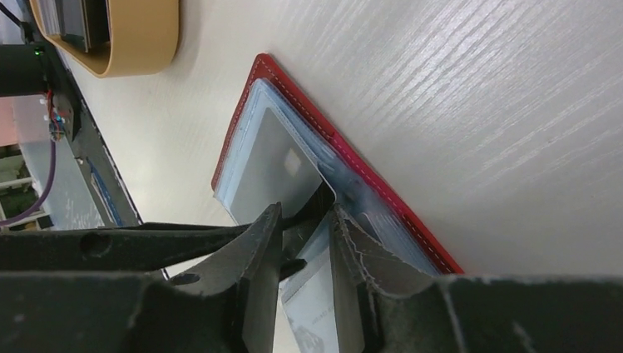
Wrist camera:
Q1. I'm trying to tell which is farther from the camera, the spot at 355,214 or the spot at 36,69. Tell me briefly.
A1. The more distant is the spot at 36,69.

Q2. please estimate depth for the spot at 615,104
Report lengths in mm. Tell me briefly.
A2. It's about 89 millimeters away.

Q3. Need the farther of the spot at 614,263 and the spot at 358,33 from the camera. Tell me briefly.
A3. I think the spot at 358,33.

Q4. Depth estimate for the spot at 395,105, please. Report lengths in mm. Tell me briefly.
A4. Its depth is about 131 millimeters.

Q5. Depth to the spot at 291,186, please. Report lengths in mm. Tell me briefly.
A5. The spot at 291,186 sits about 168 millimeters away.

